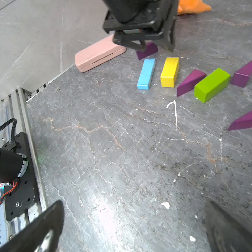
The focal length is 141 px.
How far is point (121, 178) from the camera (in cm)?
26.6
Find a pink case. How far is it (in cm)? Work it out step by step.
Location: (99, 54)
Edge pixels: (93, 43), (104, 62)
Size in the image = √((104 − 93)² + (62 − 43)²) = 22 px
Actual size ≈ 7.1 cm
Distance from the camera = focal length × actual size / size in the image = 141 × 7.1 / 22 = 45.5 cm
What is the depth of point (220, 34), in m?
0.360
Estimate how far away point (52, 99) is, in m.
0.430
